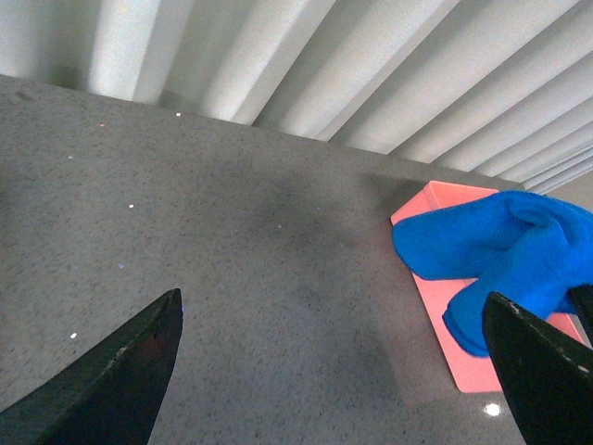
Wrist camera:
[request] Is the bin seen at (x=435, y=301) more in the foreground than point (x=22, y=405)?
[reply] No
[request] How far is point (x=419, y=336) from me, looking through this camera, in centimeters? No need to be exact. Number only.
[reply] 55
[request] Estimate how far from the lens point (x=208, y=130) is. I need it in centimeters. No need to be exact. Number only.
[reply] 54
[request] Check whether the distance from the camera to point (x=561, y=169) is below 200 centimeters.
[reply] Yes
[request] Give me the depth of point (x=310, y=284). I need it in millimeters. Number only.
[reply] 494
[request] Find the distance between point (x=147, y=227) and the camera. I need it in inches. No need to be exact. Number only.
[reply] 16
